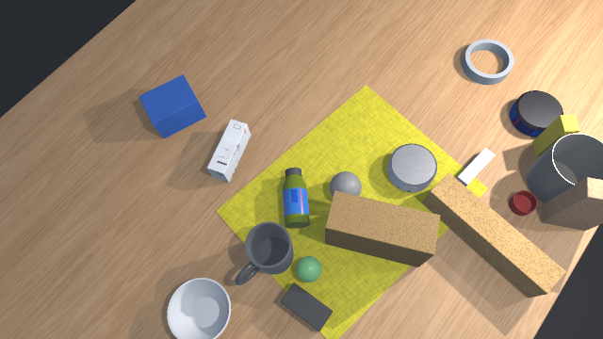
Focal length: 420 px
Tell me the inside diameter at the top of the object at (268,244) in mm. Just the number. 66
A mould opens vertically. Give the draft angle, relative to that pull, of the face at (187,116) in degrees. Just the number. 0
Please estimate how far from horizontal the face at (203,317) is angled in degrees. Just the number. 0
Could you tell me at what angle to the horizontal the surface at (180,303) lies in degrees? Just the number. 55
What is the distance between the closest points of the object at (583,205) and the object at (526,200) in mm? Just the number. 15
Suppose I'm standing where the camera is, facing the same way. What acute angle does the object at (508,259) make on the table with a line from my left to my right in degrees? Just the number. 47
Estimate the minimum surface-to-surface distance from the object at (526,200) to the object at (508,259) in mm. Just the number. 54
